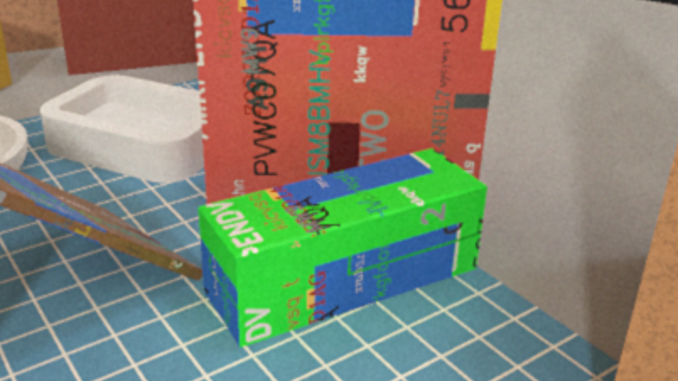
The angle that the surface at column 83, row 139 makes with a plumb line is 0 deg.
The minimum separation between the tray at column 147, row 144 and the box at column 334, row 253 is 7.8 centimeters.
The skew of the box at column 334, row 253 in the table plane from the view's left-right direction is 30 deg.
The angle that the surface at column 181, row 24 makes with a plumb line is 0 deg.
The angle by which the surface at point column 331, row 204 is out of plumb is 90 deg.
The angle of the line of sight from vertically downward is 60 deg.
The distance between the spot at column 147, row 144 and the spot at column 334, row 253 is 11.7 centimeters.
